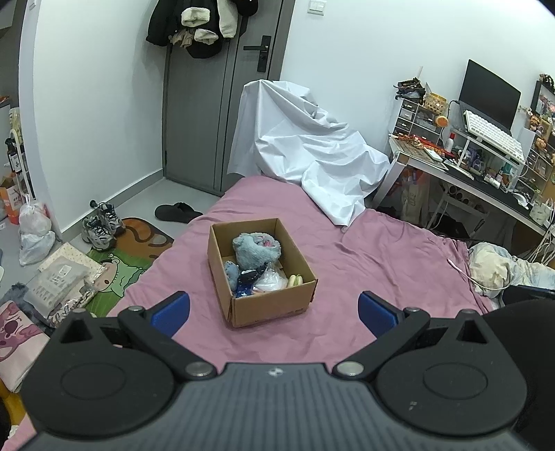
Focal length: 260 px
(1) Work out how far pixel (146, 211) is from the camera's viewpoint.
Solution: approx. 140.2 cm
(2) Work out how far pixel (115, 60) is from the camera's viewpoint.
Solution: approx. 92.8 cm
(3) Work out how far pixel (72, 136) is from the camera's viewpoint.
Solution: approx. 91.3 cm
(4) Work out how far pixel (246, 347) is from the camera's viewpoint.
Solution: approx. 41.9 cm
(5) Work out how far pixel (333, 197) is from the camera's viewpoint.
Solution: approx. 86.1 cm
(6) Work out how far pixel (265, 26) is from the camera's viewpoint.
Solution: approx. 102.6 cm
